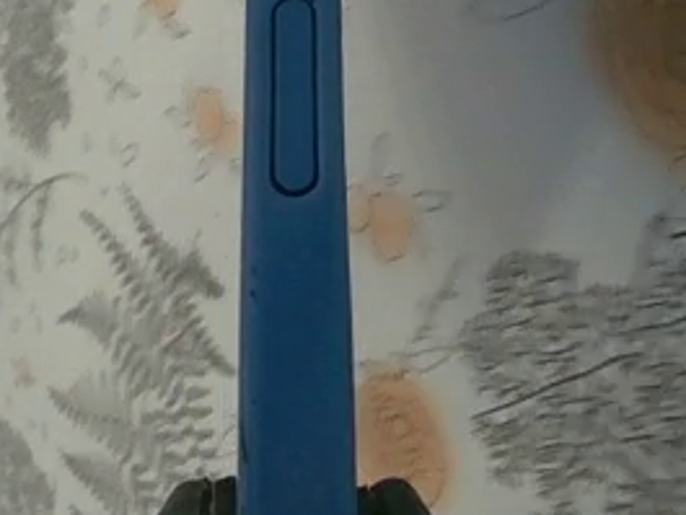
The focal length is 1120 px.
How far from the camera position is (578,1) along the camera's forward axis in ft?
0.539

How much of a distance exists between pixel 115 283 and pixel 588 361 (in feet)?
0.527

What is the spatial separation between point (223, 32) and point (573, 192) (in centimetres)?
9.6

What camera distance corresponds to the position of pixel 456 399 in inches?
8.08

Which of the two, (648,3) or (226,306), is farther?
(226,306)

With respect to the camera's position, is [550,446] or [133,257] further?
[133,257]

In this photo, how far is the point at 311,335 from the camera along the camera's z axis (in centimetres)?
8.1

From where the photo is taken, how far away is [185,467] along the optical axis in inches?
11.51

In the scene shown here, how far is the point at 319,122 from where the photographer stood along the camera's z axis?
0.086 metres

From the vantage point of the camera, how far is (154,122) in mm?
270

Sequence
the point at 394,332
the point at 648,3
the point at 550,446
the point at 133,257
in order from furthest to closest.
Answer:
the point at 133,257
the point at 394,332
the point at 550,446
the point at 648,3

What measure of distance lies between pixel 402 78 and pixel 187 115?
0.074 metres

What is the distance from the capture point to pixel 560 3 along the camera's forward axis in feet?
0.548

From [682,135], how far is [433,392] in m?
0.074

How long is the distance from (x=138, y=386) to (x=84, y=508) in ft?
0.224

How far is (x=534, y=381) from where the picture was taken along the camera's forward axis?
0.620 feet

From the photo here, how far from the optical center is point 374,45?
202 mm

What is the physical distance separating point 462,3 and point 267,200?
0.108 meters

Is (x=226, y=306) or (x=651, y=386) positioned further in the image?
(x=226, y=306)

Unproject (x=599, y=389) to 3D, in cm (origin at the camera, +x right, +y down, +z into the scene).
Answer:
(3.9, 2.0, 17.9)

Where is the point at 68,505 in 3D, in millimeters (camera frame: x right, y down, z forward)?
(-88, 78, 362)

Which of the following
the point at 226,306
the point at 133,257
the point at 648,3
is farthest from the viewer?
the point at 133,257

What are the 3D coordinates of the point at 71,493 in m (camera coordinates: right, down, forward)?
(-0.086, 0.073, 0.358)
